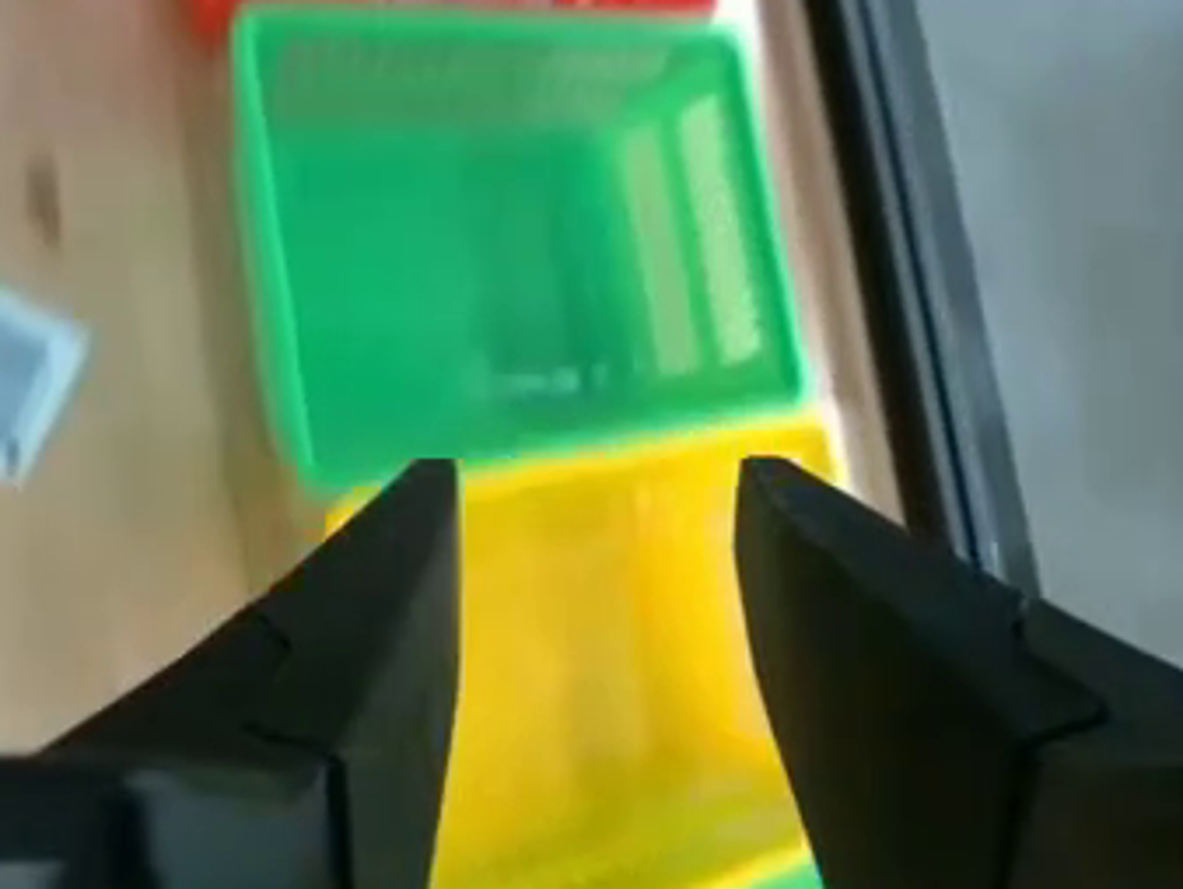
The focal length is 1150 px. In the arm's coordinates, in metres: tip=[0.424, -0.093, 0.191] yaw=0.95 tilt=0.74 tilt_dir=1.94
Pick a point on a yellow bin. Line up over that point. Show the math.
Yellow bin: at (617, 806)
Where the gripper would land: (192, 570)
Error right in the image ≈ 0.123 m
Error up in the image ≈ -0.064 m
Image right, in the arm's axes = (cos(yaw), sin(yaw)) = (cos(0.95), sin(0.95)) = (0.582, 0.813)
Image up, in the arm's axes = (-sin(yaw), cos(yaw)) = (-0.813, 0.582)
Move = error right · image right + error up · image up = 0.123 · (0.582, 0.813) + (-0.064) · (-0.813, 0.582) = (0.124, 0.063) m
New position = tip + move = (0.424, -0.093) + (0.124, 0.063) = (0.548, -0.030) m
Distance to move = √(0.124² + 0.063²) = 0.139 m
Lined up before moving (within 0.02 m)? 0.139 ≥ 0.02, so no
